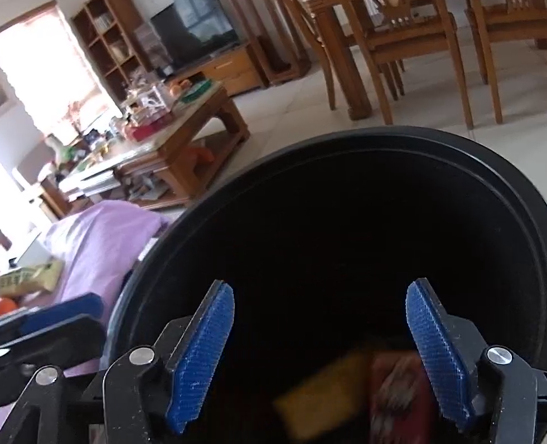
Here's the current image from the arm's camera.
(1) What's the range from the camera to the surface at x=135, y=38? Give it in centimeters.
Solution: ~345.9 centimeters
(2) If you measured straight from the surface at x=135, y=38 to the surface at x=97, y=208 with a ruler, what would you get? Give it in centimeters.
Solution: ~397.0 centimeters
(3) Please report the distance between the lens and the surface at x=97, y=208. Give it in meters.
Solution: ~0.438 meters
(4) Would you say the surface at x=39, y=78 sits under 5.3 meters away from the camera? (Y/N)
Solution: Y
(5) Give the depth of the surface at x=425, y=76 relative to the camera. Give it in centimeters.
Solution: ~191.0 centimeters
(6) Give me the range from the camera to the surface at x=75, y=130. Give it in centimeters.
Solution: ~353.1 centimeters
